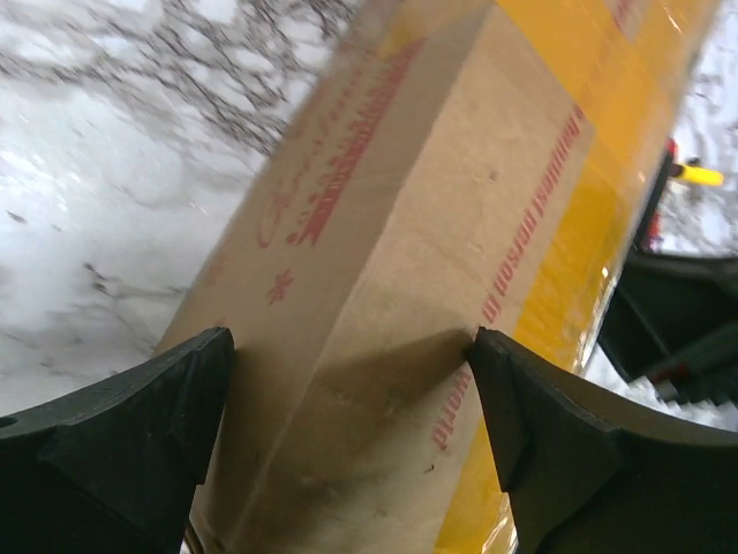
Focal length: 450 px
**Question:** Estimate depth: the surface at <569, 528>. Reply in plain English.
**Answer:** From where the picture was taken, the surface at <569, 528> is about 8.1cm away.

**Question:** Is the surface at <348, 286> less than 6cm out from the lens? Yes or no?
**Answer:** no

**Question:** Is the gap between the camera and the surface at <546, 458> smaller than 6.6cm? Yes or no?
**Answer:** no

